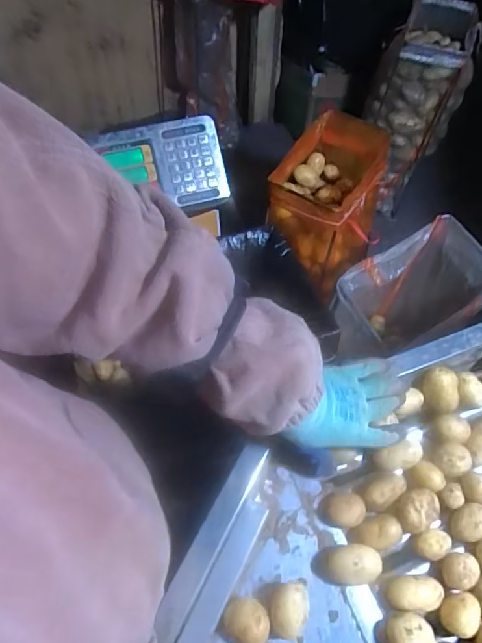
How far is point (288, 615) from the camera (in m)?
0.43
